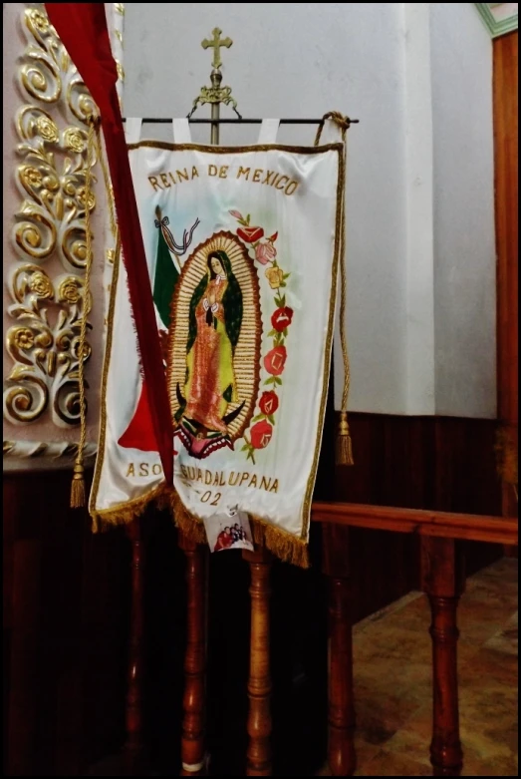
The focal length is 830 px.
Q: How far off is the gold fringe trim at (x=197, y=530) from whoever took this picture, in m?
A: 1.975
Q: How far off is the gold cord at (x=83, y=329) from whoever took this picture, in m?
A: 2.034
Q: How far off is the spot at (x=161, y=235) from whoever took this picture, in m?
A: 2.112
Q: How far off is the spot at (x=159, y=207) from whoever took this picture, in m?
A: 2.116
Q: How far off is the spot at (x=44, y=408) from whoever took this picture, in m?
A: 2.124
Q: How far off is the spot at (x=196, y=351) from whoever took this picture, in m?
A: 2.069
